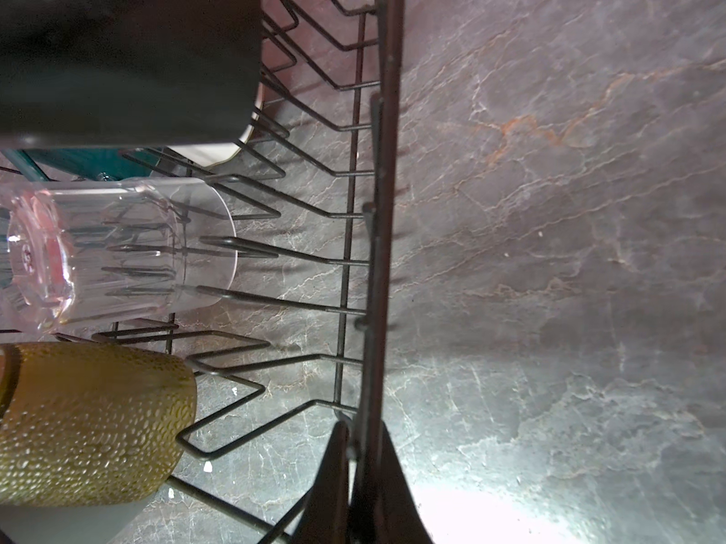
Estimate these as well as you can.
Query: From this vantage point, how far off is the surface at <407, 426>, in metres?
Result: ~0.175 metres
Query: Which is further into the scene, the surface at <697, 35> or the surface at <288, 152>?
Result: the surface at <288, 152>
Query: What depth would a depth sensor at the camera report for the surface at <637, 161>, in metres?
Result: ~0.144 metres
Query: Checking: how far is the surface at <23, 416> from my camera right now, in metres?
Result: ~0.124 metres
